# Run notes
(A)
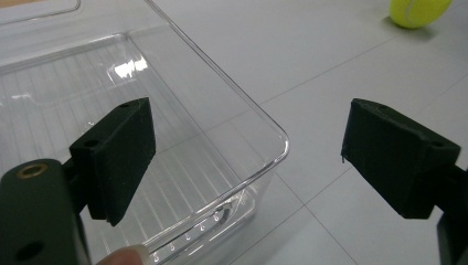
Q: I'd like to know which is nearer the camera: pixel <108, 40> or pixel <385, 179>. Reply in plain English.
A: It's pixel <385, 179>.
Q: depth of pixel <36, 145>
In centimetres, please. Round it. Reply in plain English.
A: It's 17 centimetres away.
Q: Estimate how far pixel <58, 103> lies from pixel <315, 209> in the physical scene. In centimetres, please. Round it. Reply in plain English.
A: Best guess: 22 centimetres.
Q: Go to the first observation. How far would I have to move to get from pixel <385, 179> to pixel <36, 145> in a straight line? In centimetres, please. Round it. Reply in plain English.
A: Approximately 21 centimetres.
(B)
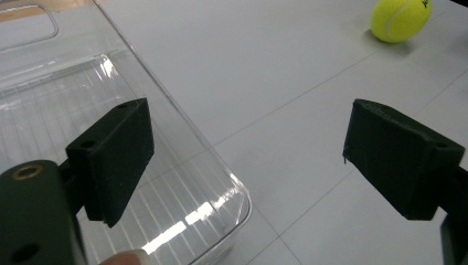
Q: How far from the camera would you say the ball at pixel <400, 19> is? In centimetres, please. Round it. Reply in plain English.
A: 30 centimetres, roughly.
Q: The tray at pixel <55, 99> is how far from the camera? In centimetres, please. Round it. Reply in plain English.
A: Close to 23 centimetres.
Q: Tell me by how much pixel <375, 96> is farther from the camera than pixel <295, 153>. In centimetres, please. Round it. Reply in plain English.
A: I'd say 6 centimetres.
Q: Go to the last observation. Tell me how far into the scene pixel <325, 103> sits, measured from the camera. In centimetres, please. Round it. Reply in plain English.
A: Somewhere near 26 centimetres.
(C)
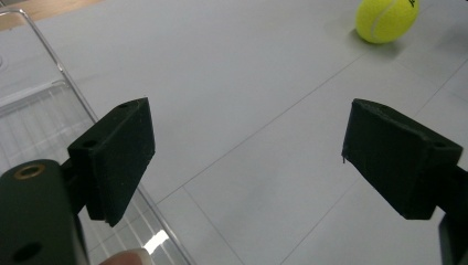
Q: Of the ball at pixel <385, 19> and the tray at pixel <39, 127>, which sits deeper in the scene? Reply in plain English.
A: The ball, it's more distant.
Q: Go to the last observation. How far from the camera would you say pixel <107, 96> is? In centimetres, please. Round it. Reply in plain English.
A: About 24 centimetres.
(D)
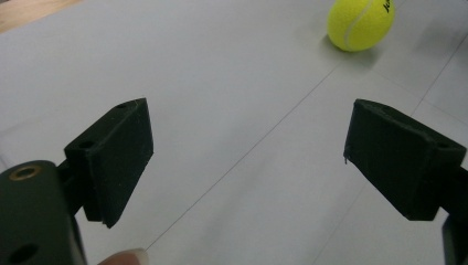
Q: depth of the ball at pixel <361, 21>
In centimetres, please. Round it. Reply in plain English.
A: That's 24 centimetres.
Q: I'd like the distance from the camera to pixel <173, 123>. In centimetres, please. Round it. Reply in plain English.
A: Estimated at 22 centimetres.
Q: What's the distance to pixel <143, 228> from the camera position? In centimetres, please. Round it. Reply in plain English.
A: I'd say 17 centimetres.
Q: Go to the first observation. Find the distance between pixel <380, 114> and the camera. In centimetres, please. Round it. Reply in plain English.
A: Close to 8 centimetres.
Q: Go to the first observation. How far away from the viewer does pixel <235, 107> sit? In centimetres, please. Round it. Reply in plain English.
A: That's 21 centimetres.
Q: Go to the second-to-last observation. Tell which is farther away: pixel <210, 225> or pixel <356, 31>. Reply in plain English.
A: My answer is pixel <356, 31>.
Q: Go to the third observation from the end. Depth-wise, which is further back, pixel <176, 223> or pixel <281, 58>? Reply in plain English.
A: Pixel <281, 58>, it's more distant.
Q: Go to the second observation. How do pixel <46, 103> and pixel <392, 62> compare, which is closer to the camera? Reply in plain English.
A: Pixel <46, 103>, it seems.
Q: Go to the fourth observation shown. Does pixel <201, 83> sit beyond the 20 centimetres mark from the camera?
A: yes
